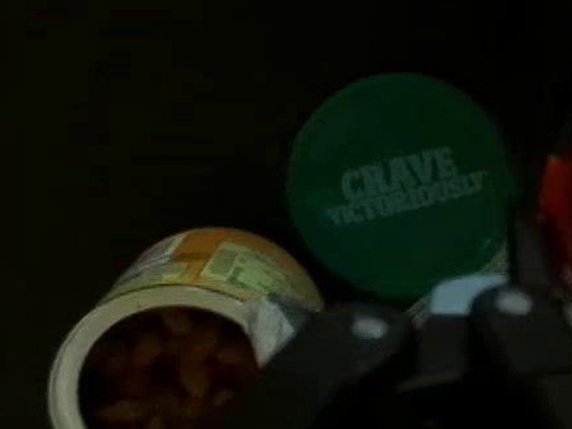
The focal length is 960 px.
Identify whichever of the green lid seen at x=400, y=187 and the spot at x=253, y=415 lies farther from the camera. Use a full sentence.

Seen from the camera, of the green lid seen at x=400, y=187 and the spot at x=253, y=415 the further one is the green lid seen at x=400, y=187.

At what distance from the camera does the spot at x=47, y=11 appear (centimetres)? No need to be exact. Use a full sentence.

Seen from the camera, the spot at x=47, y=11 lies at a depth of 37 cm.

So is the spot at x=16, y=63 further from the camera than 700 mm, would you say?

No

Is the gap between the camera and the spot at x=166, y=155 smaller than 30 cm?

No

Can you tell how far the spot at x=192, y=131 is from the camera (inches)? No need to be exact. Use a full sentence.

The camera sees the spot at x=192, y=131 at a depth of 15 in.

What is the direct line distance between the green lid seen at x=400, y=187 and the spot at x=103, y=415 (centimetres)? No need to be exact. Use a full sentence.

The distance separating the green lid seen at x=400, y=187 and the spot at x=103, y=415 is roughly 13 cm.

